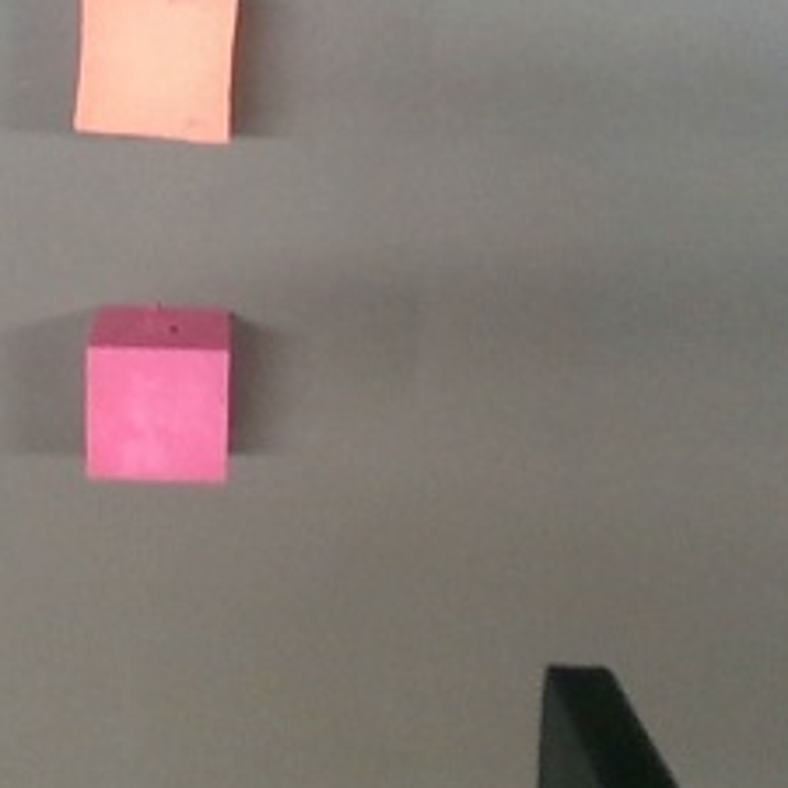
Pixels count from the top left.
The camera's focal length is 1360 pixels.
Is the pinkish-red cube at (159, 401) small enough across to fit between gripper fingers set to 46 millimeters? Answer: no
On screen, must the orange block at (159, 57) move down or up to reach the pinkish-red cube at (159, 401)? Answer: down
